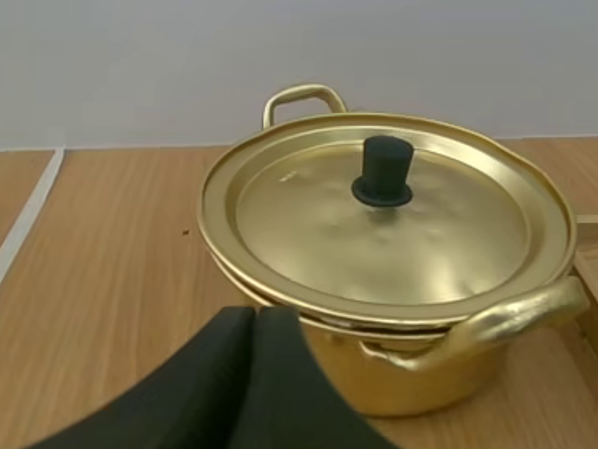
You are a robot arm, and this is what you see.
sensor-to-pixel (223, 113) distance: 479 millimeters
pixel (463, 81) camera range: 471 millimeters
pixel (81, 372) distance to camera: 306 millimeters
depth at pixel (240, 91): 469 millimeters
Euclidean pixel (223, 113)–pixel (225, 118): 4 millimeters
